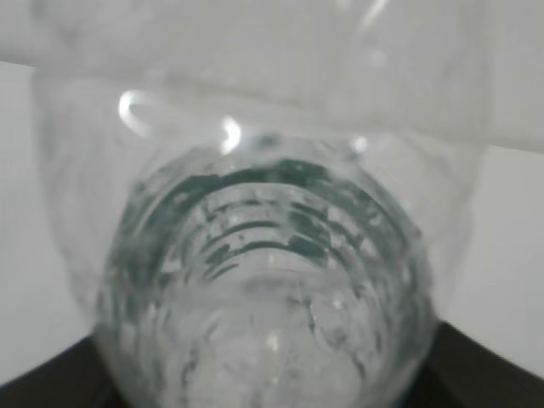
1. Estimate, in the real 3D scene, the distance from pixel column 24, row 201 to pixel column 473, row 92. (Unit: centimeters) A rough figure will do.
42 centimeters
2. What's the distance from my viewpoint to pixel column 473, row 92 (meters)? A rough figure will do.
0.40 meters
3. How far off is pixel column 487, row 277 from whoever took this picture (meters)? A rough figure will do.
0.29 meters
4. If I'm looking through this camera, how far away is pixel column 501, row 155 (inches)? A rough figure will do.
16 inches
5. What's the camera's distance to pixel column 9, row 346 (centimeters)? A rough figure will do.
25 centimeters
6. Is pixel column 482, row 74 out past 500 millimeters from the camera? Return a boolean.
false
